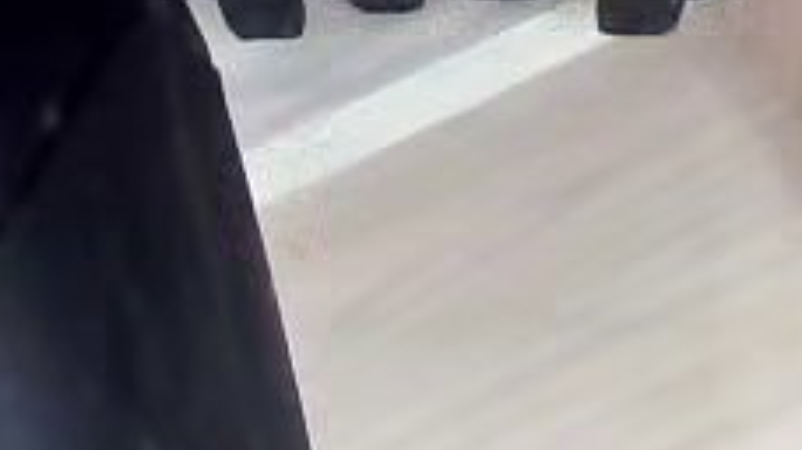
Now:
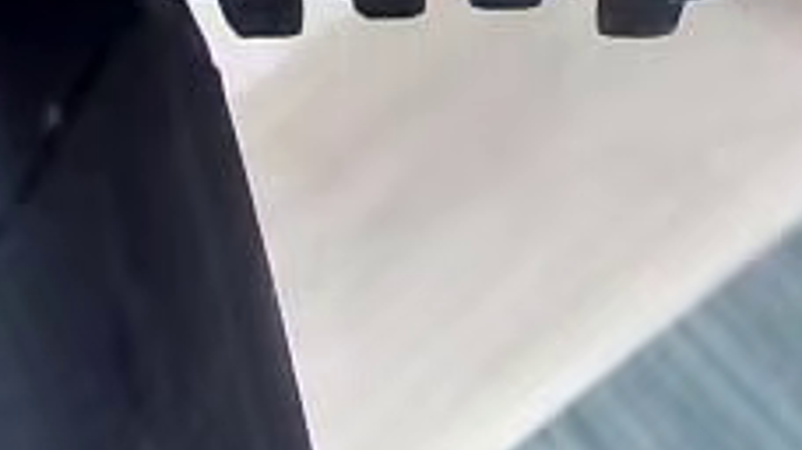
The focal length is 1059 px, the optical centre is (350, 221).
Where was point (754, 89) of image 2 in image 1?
[792, 308]
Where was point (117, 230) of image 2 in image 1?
on the gripper
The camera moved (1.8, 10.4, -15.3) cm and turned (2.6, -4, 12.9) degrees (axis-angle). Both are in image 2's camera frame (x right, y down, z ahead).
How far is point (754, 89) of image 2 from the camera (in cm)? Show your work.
In image 1: (792, 308)
Lens distortion: small
Without the rotation = (792, 308) rotated by (-2.6, 4, -12.9) degrees = (897, 247)
Shift in y = 247 - 89 = 158 px
Pixels from centre = 247 - 221 = 26 px
Depth = (focal length * move down - pixels from centre * move ahead) / shift = (1059 * 10.4 - 26 * (-15.3)) / 158 = (11013.6 - (-397.8)) / 158 = 11411.4 / 158 = 72.2 cm
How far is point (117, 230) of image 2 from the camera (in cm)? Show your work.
In image 1: it moves with the camera, so can't triangulate
Depth ~ 5.4 cm
